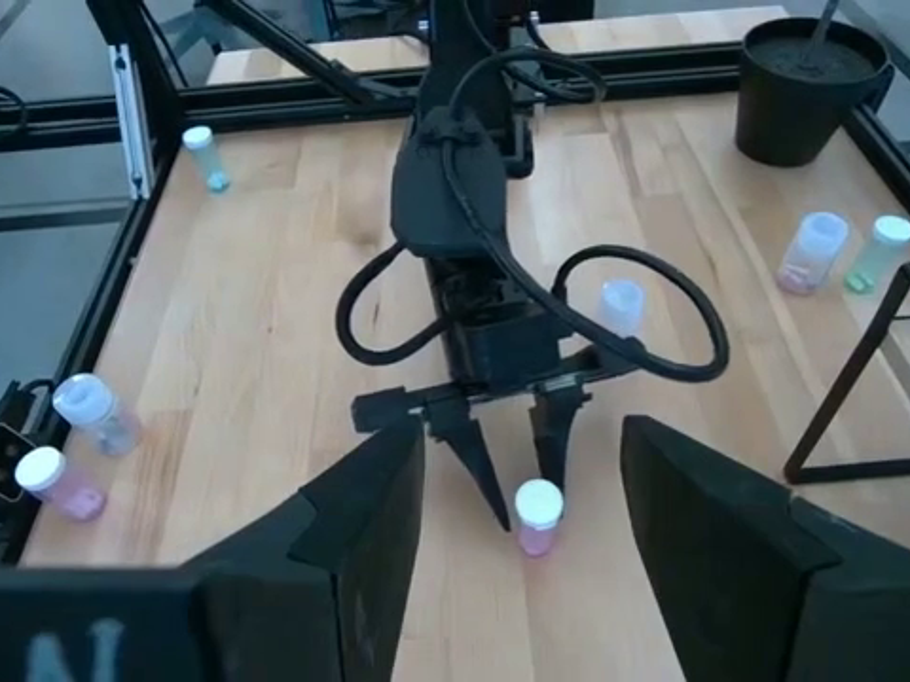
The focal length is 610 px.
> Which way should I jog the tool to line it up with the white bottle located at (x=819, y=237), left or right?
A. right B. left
A
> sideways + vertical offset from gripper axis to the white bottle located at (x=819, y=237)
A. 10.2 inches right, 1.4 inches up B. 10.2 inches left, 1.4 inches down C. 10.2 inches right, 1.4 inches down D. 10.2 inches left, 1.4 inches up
C
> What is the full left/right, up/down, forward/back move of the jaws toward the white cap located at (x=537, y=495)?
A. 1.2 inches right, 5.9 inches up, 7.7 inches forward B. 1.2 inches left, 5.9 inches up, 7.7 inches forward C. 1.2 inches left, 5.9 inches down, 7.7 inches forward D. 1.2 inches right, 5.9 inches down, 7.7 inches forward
D
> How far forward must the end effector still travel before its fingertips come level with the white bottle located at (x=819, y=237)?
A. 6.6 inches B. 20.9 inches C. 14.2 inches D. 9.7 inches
C
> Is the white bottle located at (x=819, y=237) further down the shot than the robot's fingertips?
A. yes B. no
B
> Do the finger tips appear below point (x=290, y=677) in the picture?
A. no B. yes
A
